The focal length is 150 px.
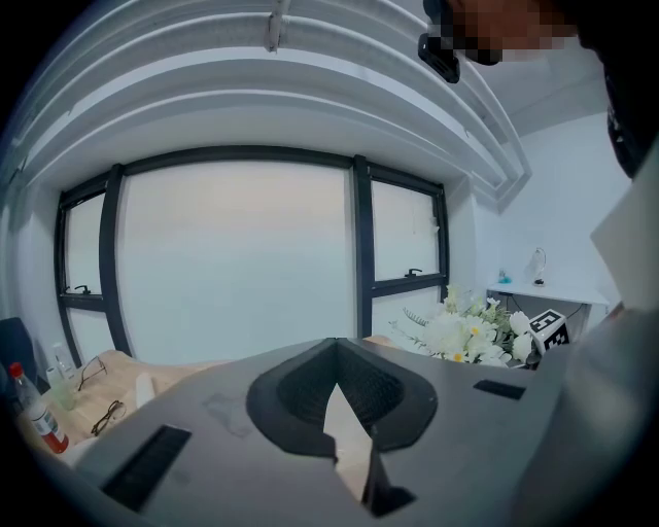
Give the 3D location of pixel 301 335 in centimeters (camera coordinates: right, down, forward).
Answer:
(-17.8, 42.5, 86.2)

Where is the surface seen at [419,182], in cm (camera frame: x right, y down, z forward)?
(70.5, -64.4, 106.8)

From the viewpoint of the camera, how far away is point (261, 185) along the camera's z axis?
0.77 meters

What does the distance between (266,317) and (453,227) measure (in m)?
1.59

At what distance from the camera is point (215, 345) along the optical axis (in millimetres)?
692

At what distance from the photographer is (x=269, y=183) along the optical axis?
2.572 feet

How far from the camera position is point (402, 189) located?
105.6cm

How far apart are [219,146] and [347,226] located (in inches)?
35.00

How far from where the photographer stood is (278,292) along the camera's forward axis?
2.678ft

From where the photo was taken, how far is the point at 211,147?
61.3cm

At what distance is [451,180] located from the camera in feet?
3.53

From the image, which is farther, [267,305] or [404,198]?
[404,198]

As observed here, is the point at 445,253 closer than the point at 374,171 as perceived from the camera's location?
No

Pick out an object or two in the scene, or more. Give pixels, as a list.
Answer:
- thin pale strip [345, 443]

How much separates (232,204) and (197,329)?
28.09 inches

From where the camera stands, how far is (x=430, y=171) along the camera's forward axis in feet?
3.23

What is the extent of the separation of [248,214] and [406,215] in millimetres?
1056

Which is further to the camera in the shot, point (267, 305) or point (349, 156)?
point (349, 156)
